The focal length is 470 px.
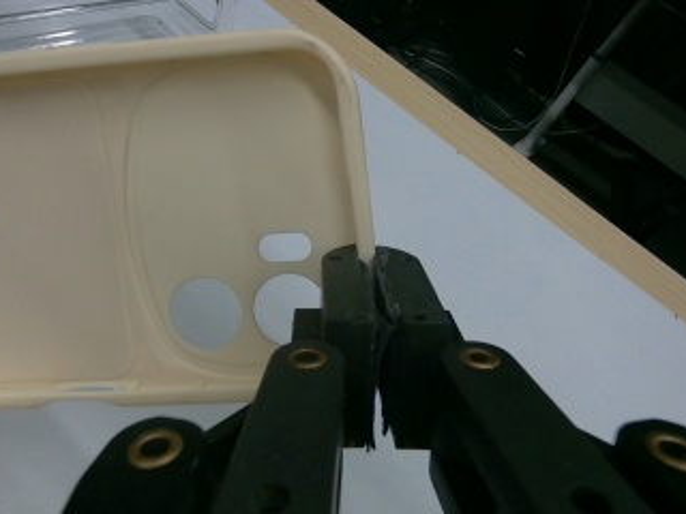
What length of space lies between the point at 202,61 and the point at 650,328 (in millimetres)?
354

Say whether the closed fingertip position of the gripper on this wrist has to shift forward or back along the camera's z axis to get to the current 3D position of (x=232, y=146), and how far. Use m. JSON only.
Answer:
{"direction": "back", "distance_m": 0.024}

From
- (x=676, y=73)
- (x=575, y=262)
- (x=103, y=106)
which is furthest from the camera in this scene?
(x=676, y=73)

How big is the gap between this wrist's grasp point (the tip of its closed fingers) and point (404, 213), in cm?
21.4

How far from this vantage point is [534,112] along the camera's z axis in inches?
71.54

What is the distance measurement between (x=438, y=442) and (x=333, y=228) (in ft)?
0.14

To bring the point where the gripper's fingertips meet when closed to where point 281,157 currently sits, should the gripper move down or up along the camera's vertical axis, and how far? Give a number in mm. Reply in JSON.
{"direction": "up", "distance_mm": 25}

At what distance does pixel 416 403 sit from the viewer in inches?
2.97

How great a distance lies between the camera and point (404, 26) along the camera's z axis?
5.818ft

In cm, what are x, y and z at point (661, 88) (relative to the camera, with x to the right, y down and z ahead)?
(96.5, -51.1, 143.6)

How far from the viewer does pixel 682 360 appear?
321mm

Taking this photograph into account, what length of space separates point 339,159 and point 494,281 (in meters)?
0.24

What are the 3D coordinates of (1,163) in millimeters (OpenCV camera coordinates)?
(-69, -19, 91)

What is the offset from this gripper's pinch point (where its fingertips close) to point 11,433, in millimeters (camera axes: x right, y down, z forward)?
(-132, 61, 60)

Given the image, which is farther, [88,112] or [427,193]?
[427,193]

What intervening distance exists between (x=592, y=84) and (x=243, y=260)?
1.64 meters

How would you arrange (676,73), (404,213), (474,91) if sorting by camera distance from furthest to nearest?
(474,91), (676,73), (404,213)

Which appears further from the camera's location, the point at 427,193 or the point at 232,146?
the point at 427,193

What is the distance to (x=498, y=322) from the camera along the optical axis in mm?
289

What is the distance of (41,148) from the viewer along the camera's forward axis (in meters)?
0.09

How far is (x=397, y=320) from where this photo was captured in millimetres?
74

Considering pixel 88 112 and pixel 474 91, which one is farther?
pixel 474 91

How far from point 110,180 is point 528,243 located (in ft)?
1.02

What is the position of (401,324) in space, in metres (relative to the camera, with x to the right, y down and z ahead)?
(0.009, 0.010, 0.073)

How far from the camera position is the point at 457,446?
0.07 meters

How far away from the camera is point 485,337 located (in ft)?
0.91
